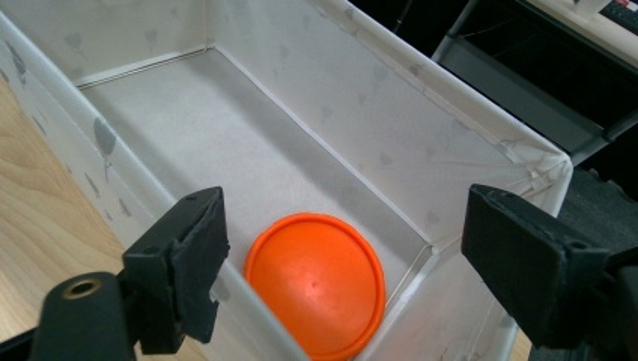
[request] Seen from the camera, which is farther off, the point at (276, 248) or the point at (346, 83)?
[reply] the point at (346, 83)
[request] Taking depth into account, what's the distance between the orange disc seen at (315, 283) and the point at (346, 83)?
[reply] 23.3 centimetres
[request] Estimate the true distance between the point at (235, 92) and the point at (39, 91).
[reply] 28.9 centimetres
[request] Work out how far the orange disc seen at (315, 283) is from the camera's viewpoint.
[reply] 33.2 centimetres
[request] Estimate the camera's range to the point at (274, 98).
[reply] 48.5 centimetres
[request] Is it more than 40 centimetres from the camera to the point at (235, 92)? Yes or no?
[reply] yes
